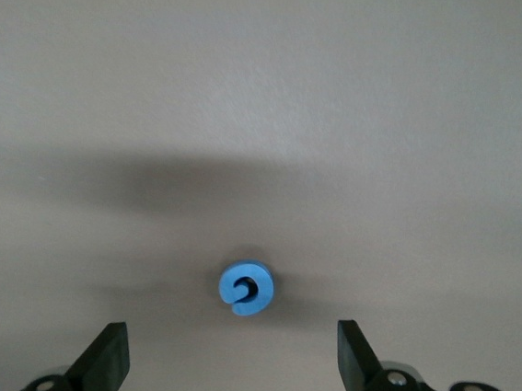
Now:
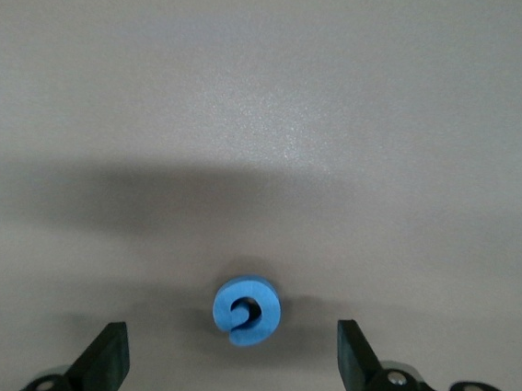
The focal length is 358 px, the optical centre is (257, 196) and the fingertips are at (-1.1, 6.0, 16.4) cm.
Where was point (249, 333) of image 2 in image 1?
[249, 305]
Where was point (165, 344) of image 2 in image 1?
[181, 311]
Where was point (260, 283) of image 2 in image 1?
[257, 266]
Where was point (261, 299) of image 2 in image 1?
[258, 280]
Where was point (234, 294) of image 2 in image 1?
[236, 275]
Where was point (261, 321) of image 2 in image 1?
[258, 296]
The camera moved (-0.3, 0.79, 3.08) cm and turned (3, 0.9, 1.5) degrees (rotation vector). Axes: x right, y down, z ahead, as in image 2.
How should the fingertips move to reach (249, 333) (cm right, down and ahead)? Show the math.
In image 1: (249, 305)
Lens distortion: small
With the camera's turn undone = (249, 305) rotated by (-3, -0.9, -1.5) degrees = (246, 326)
Parallax in y = 326 - 333 = -7 px, too small to triangulate
Depth by eye: about 16.6 cm
Right of the camera = (x - centre x) * depth / focal length = (249 - 257) * 16.6 / 358 = -0.4 cm
Down from the camera = (y - centre y) * depth / focal length = (333 - 196) * 16.6 / 358 = 6.4 cm
From the fingertips = (right, down, depth) - fingertips = (-0.4, 6.4, 16.6) - (-1.1, 6.0, 16.4) = (0.7, 0.4, 0.2) cm
Between the fingers? yes
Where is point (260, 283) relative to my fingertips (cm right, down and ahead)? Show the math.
In image 1: (257, 266)
Lens distortion: small
With the camera's turn undone = (257, 266) rotated by (-3, -0.9, -1.5) degrees = (253, 286)
Parallax in x = 253 - 260 = -7 px, too small to triangulate
Depth by eye: about 16.4 cm
Right of the camera = (x - centre x) * depth / focal length = (260 - 257) * 16.4 / 358 = 0.1 cm
Down from the camera = (y - centre y) * depth / focal length = (283 - 196) * 16.4 / 358 = 4.0 cm
From the fingertips = (right, down, depth) - fingertips = (0.1, 4.0, 16.4) - (-1.1, 6.0, 16.4) = (1.2, -2.0, 0.0) cm
Between the fingers? no
